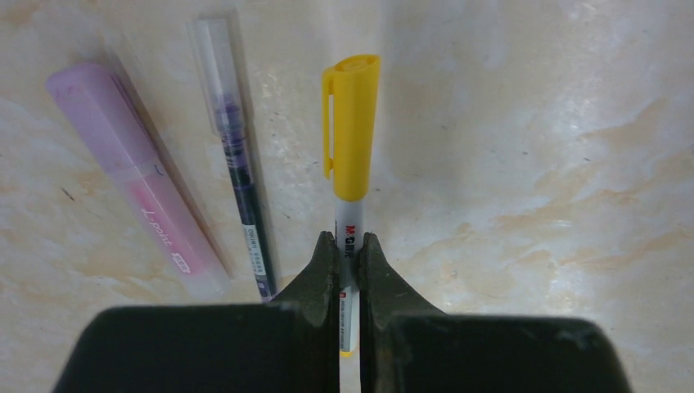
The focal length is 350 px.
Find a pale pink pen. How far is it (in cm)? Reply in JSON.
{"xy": [85, 89], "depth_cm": 13.0}
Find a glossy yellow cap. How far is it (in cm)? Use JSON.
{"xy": [350, 78], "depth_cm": 8.6}
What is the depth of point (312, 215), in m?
0.16
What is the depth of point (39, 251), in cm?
20.2
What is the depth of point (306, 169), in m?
0.15
